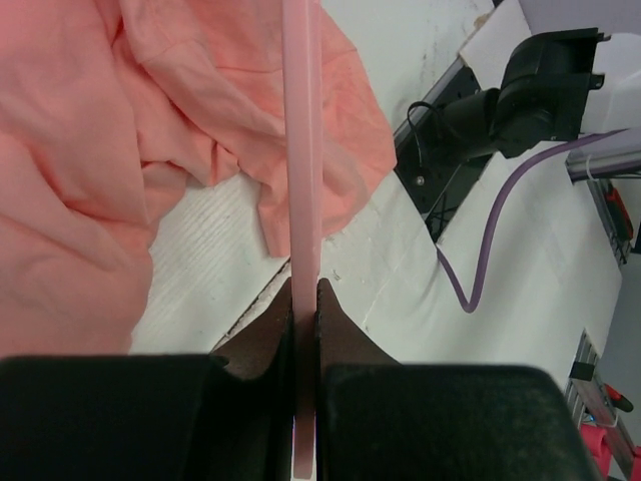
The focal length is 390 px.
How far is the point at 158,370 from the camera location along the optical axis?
3.5 centimetres

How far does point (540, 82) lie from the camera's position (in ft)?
1.002

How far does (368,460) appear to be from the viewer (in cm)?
3.3

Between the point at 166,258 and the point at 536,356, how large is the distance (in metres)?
0.535

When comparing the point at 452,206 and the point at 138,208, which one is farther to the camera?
the point at 452,206

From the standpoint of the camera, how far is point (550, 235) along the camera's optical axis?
0.607 m

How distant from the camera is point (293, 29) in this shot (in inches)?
3.61

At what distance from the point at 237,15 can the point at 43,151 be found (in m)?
0.132

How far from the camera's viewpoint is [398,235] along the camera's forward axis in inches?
14.96

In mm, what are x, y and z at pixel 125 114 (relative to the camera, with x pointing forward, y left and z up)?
(194, 101, 65)

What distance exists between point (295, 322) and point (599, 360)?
83.5 centimetres

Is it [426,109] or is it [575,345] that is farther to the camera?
[575,345]

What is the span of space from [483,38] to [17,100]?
0.515 metres

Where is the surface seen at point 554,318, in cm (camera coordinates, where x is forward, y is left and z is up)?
(60.5, -35.6, -11.7)

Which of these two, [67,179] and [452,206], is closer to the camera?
[67,179]

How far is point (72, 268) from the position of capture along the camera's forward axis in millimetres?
190

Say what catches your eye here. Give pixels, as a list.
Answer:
- hanger [301, 150]

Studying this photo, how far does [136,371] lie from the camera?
0.113 feet
